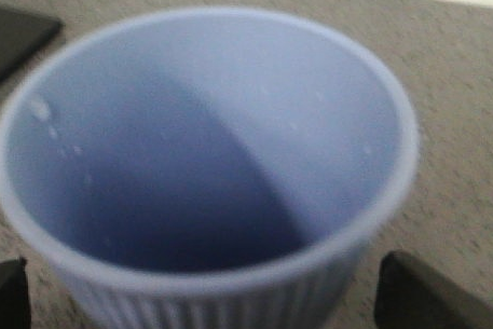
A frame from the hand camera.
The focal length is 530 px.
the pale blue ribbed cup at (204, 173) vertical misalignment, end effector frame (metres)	0.010 up
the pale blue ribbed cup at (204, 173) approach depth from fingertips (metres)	0.046
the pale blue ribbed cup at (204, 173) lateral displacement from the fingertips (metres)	0.001 to the left
